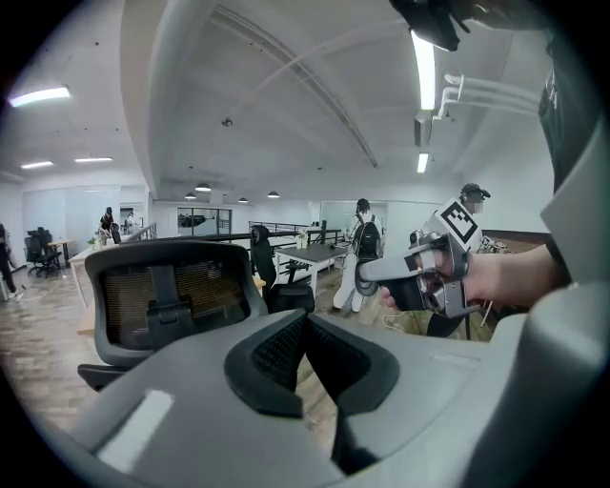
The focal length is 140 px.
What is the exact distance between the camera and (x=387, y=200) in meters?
4.569

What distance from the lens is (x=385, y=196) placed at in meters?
4.615

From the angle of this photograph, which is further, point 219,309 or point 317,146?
point 317,146

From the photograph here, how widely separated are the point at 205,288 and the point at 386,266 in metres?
0.281

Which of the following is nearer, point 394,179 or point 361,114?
point 361,114

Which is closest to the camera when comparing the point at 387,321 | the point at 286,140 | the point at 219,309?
the point at 219,309

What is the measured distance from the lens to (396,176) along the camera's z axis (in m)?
4.324

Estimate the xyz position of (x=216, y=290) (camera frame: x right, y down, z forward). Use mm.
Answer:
(-160, 87, 228)

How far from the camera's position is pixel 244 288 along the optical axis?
0.277 metres

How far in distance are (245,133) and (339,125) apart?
2401 millimetres

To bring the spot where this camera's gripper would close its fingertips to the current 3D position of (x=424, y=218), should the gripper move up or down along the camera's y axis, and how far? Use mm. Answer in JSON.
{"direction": "up", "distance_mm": 831}

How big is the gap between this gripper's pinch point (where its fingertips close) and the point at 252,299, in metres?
0.223

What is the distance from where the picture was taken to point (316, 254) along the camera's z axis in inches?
83.60

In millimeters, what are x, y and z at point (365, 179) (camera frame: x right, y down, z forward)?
(2258, -2366, 4937)

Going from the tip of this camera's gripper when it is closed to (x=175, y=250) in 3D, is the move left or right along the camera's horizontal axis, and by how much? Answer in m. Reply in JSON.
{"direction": "left", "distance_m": 0.199}

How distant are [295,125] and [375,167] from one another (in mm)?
3234

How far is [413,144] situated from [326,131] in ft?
7.629

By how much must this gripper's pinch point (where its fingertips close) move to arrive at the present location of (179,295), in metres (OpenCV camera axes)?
(-0.193, 0.026, 0.053)

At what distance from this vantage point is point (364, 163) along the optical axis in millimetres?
4683

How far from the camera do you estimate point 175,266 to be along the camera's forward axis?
16.9cm

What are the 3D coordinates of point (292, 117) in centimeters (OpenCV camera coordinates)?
(-29.9, -276.9, 258.9)

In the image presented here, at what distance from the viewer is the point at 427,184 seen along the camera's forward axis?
12.285ft

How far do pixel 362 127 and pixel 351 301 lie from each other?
3.697 metres

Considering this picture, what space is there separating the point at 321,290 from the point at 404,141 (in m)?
4.159

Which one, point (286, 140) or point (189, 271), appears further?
point (286, 140)

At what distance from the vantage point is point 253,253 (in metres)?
1.217

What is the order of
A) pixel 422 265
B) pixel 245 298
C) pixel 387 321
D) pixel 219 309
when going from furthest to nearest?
1. pixel 387 321
2. pixel 245 298
3. pixel 219 309
4. pixel 422 265
